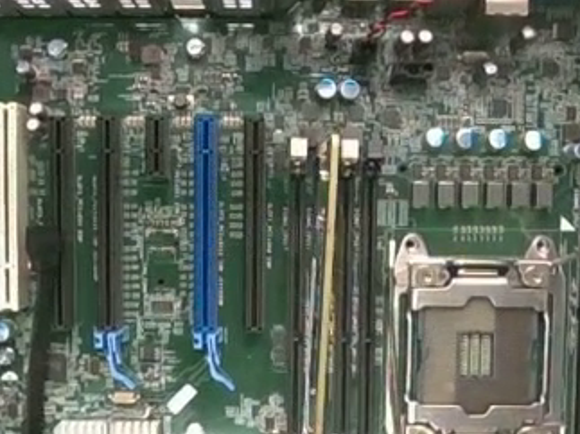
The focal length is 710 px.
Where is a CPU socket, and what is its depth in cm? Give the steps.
Position in the image: (478, 323)
Edge pixels: (394, 351), (563, 353)
Size in pixels = sqrt((563 - 394)**2 + (353 - 351)**2) = 169 px
Physical size ~ 7.4 cm
Distance = focal length * physical size / size in pixels = 710 * 7.4 / 169 = 31.1 cm
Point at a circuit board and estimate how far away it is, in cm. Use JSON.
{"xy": [478, 135], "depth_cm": 30.3}
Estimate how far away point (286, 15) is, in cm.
30.2
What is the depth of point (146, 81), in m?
0.303
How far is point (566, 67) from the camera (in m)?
0.302
